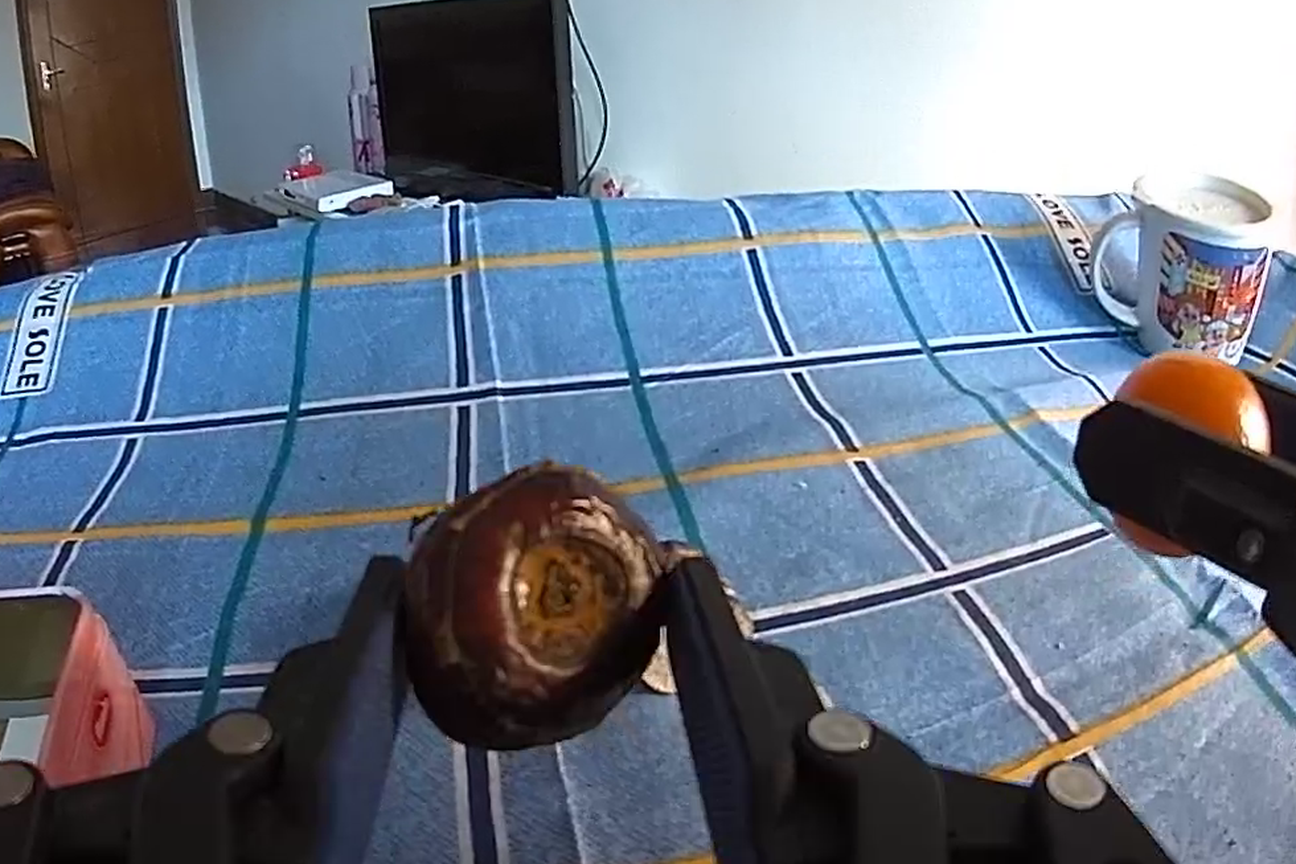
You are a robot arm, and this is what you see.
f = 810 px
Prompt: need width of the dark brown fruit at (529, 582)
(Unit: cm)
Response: 3.4

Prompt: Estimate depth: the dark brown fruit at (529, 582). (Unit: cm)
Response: 10.7

